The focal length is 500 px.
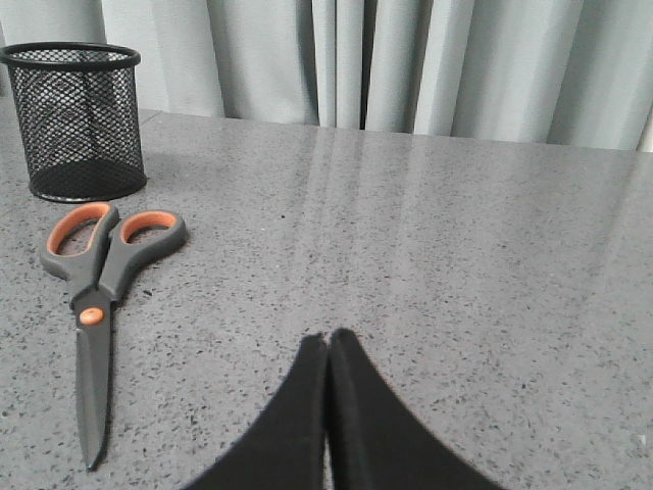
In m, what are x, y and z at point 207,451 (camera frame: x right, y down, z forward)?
(-0.043, 0.081, 0.188)

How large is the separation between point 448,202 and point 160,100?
0.36 metres

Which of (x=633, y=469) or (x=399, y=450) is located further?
(x=633, y=469)

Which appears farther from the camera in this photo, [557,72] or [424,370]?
[557,72]

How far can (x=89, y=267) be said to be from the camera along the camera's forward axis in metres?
0.27

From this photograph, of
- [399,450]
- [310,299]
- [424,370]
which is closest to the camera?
[399,450]

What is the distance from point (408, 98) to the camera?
1.964ft

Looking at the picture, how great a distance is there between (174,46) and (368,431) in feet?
1.85

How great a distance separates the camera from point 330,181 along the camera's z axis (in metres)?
0.44

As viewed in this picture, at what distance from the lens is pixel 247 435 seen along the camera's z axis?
0.07m

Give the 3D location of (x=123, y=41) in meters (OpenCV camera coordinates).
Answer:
(-0.220, -0.211, 0.557)

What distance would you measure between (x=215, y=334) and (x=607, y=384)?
0.19 metres

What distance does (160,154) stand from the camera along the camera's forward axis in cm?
46.3

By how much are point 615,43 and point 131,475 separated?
59.0 centimetres

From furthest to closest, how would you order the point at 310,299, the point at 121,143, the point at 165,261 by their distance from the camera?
the point at 121,143 → the point at 165,261 → the point at 310,299

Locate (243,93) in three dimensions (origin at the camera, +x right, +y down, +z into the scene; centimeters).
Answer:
(-9.7, -16.8, 60.5)

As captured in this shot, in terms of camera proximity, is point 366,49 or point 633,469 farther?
point 366,49

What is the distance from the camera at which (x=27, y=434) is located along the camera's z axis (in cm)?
18.8

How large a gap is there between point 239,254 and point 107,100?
15.2 centimetres

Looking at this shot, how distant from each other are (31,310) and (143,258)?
0.205 feet

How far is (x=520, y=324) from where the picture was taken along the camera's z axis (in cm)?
27.6

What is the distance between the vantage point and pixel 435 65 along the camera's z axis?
0.55m

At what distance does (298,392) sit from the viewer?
8.3 cm
